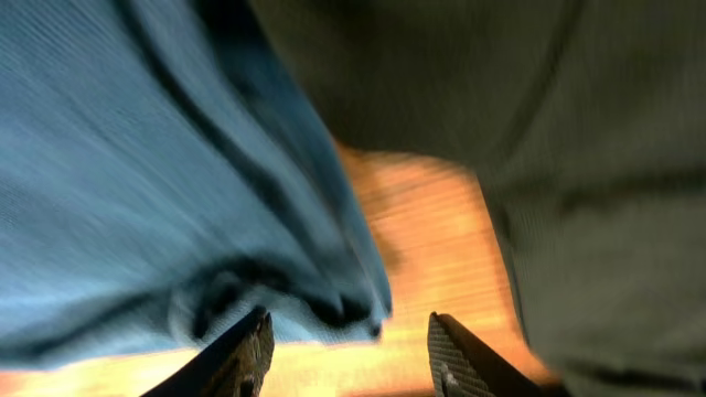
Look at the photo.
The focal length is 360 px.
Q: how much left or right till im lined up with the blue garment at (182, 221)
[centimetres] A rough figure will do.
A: Something like 6 centimetres to the left.
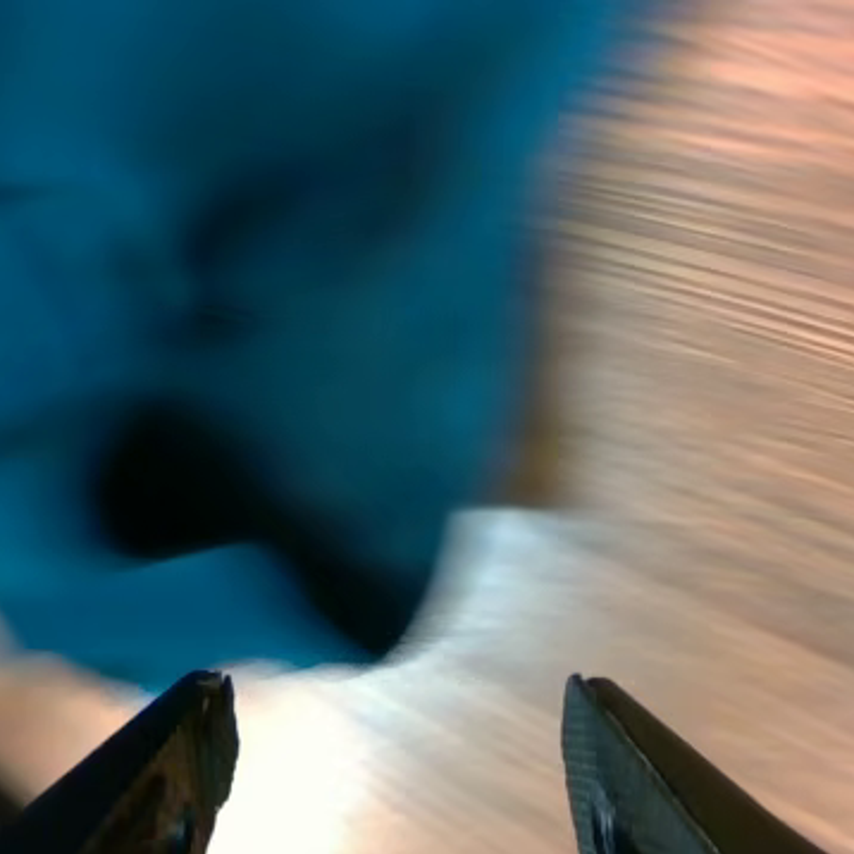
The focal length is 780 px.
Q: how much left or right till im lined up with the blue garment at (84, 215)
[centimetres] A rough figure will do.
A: Something like 8 centimetres to the left.
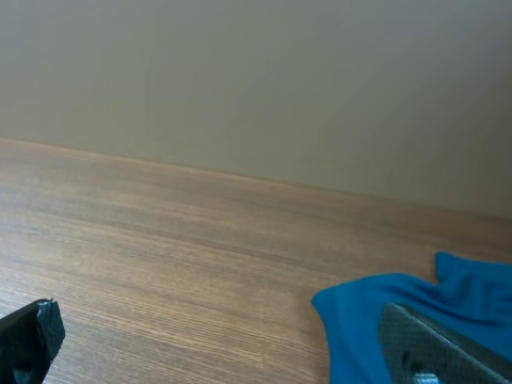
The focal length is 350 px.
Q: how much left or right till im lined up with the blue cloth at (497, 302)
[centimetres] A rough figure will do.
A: Something like 30 centimetres to the right.
